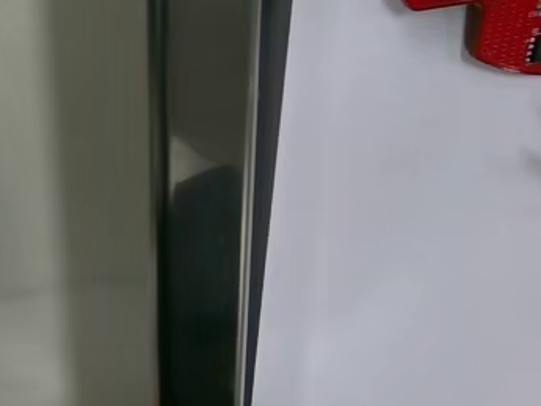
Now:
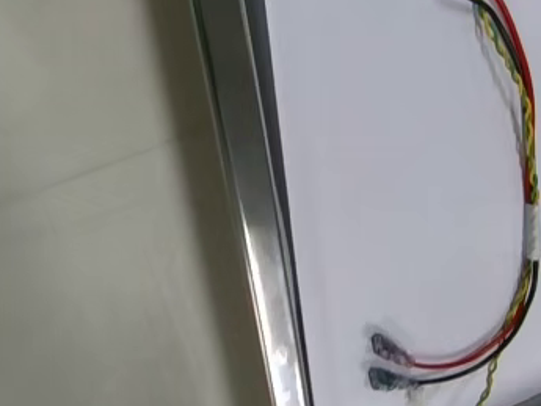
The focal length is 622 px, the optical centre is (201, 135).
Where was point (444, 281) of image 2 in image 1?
out of view
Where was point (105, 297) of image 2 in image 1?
out of view
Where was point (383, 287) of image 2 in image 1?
out of view
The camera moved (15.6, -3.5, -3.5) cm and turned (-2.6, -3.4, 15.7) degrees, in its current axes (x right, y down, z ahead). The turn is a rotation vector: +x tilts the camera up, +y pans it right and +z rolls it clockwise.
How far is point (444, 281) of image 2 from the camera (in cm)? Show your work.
In image 1: out of view, so can't triangulate
Depth by eye ≈ 23.4 cm
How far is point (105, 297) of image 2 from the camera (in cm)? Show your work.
In image 1: out of view, so can't triangulate
Depth by eye ≈ 18.8 cm
